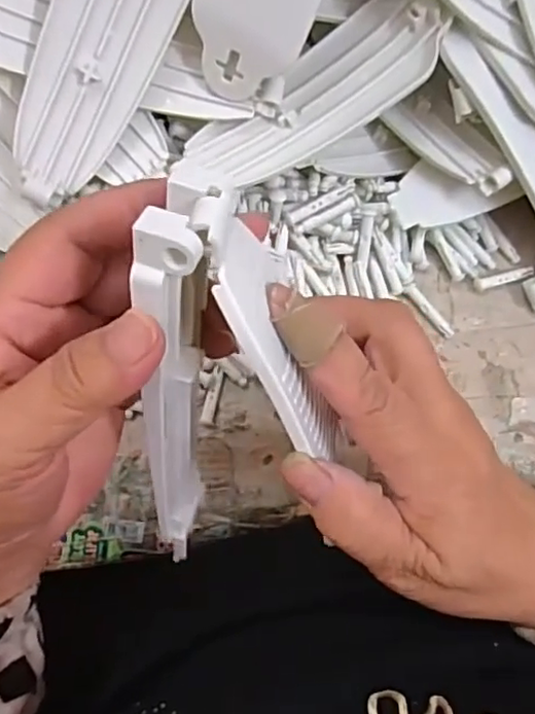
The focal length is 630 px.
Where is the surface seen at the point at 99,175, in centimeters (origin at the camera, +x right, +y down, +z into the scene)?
(-8.3, -9.0, 32.5)

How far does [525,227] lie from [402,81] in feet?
0.403

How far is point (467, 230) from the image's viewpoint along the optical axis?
0.377 metres

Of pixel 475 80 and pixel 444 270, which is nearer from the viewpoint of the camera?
pixel 475 80

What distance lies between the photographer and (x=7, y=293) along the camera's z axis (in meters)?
0.190

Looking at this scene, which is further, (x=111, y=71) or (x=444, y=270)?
(x=444, y=270)

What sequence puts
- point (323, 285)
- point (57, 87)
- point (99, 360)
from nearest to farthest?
1. point (99, 360)
2. point (57, 87)
3. point (323, 285)

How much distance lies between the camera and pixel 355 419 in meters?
0.187

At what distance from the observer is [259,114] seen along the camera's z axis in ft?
1.072

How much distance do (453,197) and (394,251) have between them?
4.5 centimetres

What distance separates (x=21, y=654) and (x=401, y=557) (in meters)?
0.144

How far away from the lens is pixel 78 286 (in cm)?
19.6

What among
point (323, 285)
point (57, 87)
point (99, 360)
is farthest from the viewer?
point (323, 285)

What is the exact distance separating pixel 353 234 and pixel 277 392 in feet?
0.652

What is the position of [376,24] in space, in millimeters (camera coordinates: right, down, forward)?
(56, -169, 327)

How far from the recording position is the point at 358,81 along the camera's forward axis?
0.324 metres

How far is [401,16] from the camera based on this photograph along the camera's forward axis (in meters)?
0.322

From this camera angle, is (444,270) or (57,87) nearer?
(57,87)

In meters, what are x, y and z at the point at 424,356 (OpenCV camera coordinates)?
(0.054, 0.000, 0.213)

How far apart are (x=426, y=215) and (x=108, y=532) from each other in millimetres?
252

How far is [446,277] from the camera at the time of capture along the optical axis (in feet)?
1.234

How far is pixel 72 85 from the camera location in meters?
0.311

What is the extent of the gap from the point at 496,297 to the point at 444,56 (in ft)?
0.455
